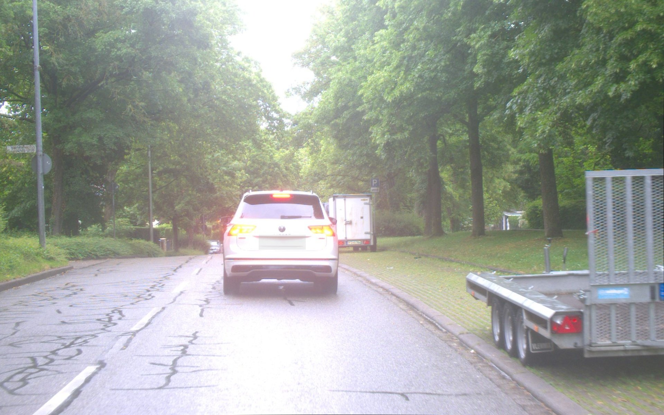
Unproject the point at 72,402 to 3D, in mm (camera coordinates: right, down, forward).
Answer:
(-1881, 1446, 8670)

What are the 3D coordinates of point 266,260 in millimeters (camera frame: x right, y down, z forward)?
(-939, 851, 17686)

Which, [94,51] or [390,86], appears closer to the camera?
[390,86]

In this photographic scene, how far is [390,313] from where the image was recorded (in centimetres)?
1593

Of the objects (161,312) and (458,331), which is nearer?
(458,331)

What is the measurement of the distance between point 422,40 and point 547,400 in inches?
753

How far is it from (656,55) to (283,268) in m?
6.95

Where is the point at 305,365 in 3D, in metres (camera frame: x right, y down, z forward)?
(-0.22, 1.43, 10.58)

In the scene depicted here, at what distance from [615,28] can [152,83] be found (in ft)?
100

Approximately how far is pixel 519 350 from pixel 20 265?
17932 millimetres

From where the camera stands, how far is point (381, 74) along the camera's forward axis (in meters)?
34.3

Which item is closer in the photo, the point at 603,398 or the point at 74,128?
the point at 603,398

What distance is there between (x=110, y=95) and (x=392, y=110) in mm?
23788

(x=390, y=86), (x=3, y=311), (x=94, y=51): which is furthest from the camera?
(x=94, y=51)

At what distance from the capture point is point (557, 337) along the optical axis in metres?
8.96

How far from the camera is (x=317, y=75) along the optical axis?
67.1m

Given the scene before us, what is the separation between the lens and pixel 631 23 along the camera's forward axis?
19.3 metres

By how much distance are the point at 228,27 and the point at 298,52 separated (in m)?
12.1

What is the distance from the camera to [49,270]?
2750cm

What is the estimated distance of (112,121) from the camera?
1823 inches

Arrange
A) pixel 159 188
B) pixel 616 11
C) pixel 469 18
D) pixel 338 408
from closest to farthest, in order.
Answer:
1. pixel 338 408
2. pixel 616 11
3. pixel 469 18
4. pixel 159 188

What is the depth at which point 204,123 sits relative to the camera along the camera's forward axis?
60430 mm

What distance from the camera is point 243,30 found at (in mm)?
55377
